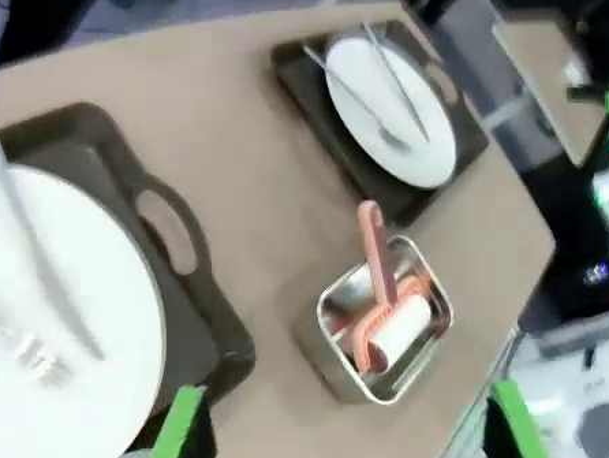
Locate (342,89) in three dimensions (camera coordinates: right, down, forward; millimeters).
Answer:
(52, -200, 690)

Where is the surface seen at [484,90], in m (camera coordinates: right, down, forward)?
(0.959, -0.760, 2.496)

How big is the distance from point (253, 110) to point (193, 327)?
27.3cm

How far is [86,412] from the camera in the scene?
0.326 m

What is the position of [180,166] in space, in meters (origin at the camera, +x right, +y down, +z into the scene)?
(-0.124, -0.063, 0.483)

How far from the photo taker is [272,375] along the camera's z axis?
0.450 metres

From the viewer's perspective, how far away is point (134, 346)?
367 millimetres

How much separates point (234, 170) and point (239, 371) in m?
0.216

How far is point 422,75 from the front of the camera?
85.4 cm

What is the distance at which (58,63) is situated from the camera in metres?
0.439

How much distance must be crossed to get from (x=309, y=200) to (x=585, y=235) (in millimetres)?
1516

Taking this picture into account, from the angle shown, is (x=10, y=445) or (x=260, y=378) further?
(x=260, y=378)

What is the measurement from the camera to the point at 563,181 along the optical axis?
65.94 inches

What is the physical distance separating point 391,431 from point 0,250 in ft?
1.387

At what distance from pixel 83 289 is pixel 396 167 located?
46.4 cm

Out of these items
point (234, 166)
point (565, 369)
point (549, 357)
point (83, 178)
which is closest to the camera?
point (83, 178)

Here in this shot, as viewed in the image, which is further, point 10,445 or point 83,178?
point 83,178

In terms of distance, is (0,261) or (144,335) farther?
(144,335)

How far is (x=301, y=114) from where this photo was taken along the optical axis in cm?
61.8

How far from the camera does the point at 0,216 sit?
1.107 ft

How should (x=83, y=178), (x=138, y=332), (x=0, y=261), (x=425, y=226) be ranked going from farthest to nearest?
(x=425, y=226)
(x=83, y=178)
(x=138, y=332)
(x=0, y=261)

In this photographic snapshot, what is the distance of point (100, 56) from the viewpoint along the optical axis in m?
0.472

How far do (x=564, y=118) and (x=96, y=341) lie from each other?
1.900 metres
